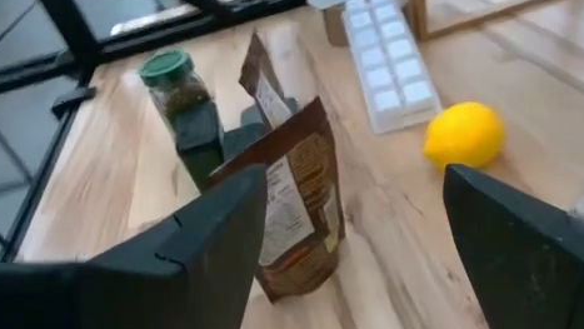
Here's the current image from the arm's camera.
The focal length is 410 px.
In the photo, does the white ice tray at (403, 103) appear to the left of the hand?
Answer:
no
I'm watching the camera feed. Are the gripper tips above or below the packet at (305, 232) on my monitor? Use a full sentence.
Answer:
The gripper tips appear above the packet at (305, 232) in the shot.
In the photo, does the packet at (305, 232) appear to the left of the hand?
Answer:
yes
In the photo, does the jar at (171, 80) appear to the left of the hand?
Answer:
yes
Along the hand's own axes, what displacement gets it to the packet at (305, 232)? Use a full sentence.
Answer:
In the end effector's frame, the offset from the fingertips to the packet at (305, 232) is 2.1 centimetres left, 9.6 centimetres down and 10.9 centimetres forward.
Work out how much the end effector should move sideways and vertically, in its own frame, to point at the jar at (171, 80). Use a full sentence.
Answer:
In the tool frame, pointing the fingers straight at the jar at (171, 80) calls for a shift of 13.7 centimetres left and 3.5 centimetres down.
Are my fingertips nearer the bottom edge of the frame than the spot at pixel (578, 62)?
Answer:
Yes.
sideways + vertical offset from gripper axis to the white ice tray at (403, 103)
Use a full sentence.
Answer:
The sideways and vertical offset from the gripper's axis to the white ice tray at (403, 103) is 6.3 centimetres right and 6.4 centimetres down.
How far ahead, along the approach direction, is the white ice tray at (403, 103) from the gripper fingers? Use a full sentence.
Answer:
The white ice tray at (403, 103) lies ahead of the gripper tips, along the gripper axis, by 25.7 centimetres.
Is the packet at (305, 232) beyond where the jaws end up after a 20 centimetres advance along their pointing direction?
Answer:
no
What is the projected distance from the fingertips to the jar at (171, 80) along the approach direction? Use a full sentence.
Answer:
Counting only the direction the gripper points, the jar at (171, 80) is ahead of the jaw tips by 23.1 centimetres.
